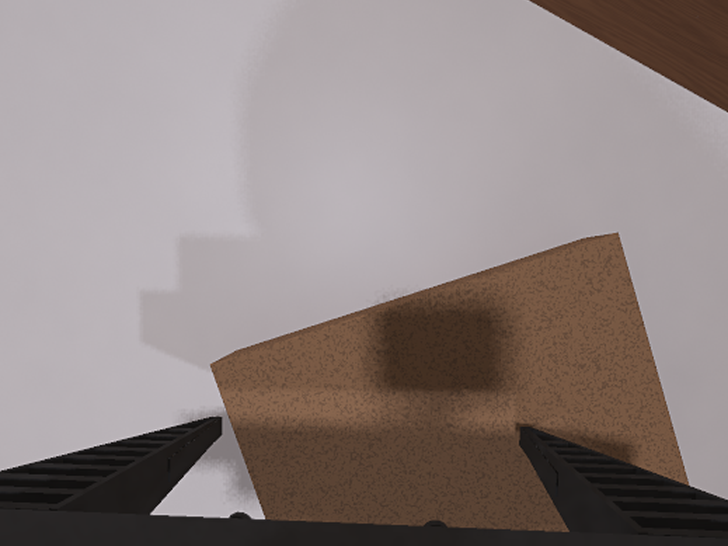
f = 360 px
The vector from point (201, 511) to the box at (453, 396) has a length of 12.8 cm.
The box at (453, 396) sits 12.9 cm from the camera.
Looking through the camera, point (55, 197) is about 16.6 cm away.
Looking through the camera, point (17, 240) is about 16.8 cm away.
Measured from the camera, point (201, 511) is 16.3 cm away.
